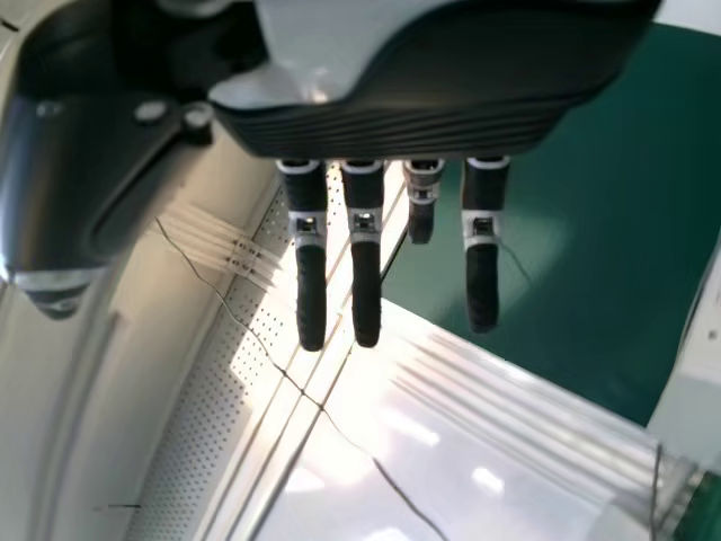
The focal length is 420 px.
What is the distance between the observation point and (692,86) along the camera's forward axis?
524 millimetres

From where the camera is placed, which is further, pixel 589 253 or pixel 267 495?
pixel 267 495

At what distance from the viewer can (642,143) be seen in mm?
554

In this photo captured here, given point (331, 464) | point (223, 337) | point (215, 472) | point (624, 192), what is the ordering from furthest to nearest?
1. point (223, 337)
2. point (215, 472)
3. point (331, 464)
4. point (624, 192)

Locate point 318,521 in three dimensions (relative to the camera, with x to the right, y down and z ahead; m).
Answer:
(-0.111, 0.422, 0.641)

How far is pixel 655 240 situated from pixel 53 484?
117.9cm

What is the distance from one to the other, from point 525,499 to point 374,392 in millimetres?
285

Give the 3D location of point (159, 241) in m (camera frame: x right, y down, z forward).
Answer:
(-0.426, -0.055, 0.741)

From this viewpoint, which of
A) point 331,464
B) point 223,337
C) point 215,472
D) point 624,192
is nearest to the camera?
point 624,192

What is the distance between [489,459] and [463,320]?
20.8 cm

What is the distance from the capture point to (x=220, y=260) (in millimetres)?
857

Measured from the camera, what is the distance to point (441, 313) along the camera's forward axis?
659mm

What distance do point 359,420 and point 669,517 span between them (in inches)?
18.73

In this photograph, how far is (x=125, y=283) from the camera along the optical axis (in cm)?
70.8

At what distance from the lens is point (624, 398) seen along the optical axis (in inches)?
19.05

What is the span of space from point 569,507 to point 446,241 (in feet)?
1.439

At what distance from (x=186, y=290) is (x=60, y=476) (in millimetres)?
499

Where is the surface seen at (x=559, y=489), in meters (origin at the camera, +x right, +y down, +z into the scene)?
(0.230, 0.287, 0.489)

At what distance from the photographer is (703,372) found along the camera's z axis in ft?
1.289

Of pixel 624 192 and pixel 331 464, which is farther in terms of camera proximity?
pixel 331 464

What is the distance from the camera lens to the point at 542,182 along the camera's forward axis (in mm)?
629

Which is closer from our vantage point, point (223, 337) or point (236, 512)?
point (236, 512)

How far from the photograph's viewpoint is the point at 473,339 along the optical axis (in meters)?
0.619
